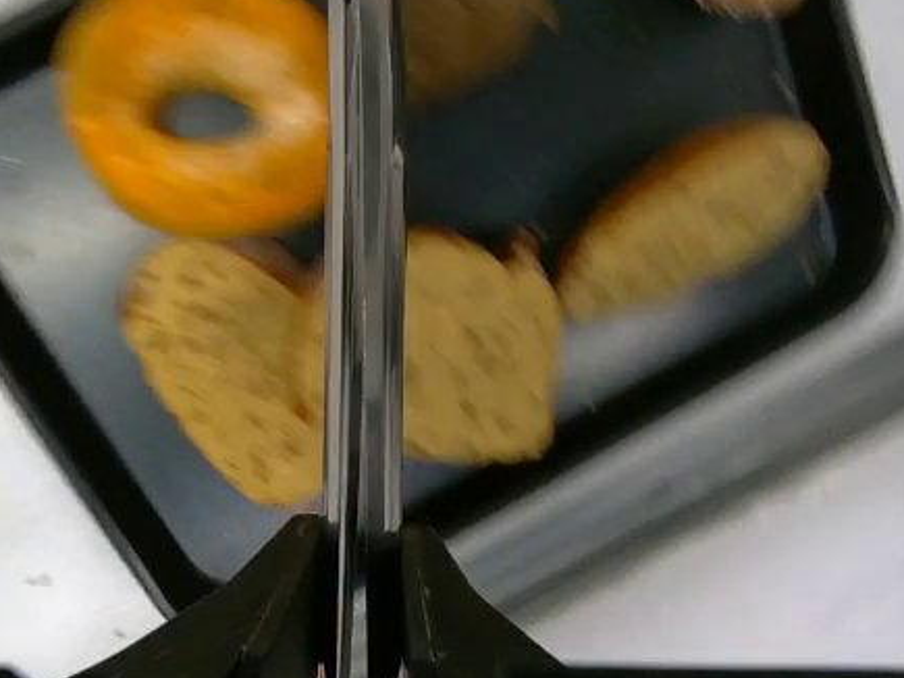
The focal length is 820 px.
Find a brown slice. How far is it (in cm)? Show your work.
Location: (722, 198)
Endpoints: (564, 305), (818, 135)
Size in the image = √((818 − 564)² + (305 − 135)²) = 306 px
True size ≈ 10.9 cm
Distance from the camera = focal length × true size / size in the image = 820 × 10.9 / 306 = 29.2 cm
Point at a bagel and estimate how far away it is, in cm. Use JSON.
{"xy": [173, 30], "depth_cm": 25.2}
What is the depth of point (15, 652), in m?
0.339
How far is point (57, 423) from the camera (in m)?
0.301
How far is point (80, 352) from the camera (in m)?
0.309
